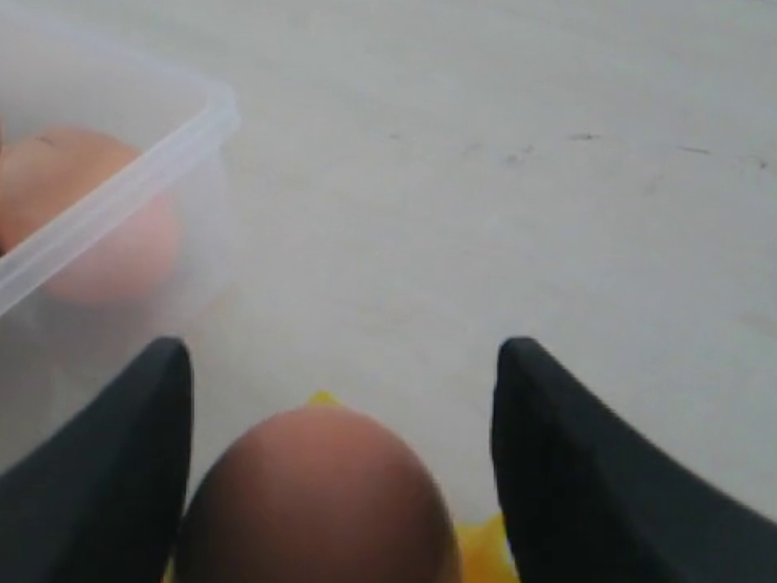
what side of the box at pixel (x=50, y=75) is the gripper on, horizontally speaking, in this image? right
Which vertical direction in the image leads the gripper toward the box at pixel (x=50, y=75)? up
